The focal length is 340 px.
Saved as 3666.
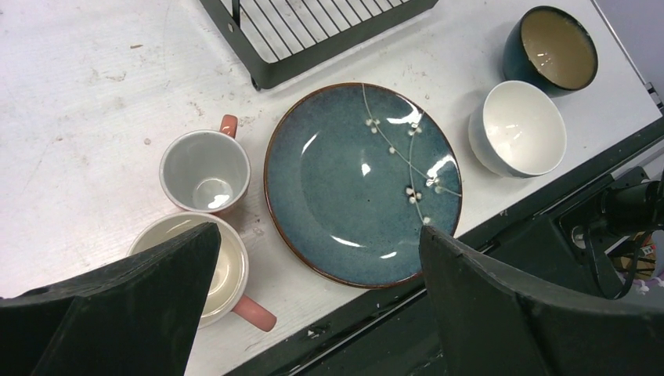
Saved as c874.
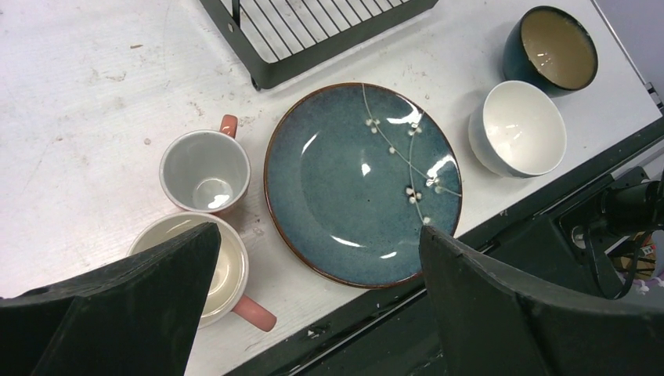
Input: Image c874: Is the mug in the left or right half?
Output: left
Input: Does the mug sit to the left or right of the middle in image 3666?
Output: left
